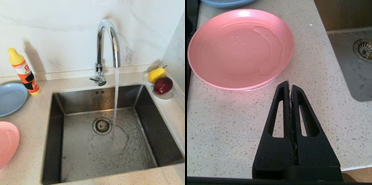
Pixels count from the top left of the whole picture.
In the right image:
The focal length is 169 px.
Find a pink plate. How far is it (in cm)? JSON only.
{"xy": [240, 48], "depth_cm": 34.7}
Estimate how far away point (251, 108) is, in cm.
30.0
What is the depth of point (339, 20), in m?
0.638
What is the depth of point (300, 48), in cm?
34.8
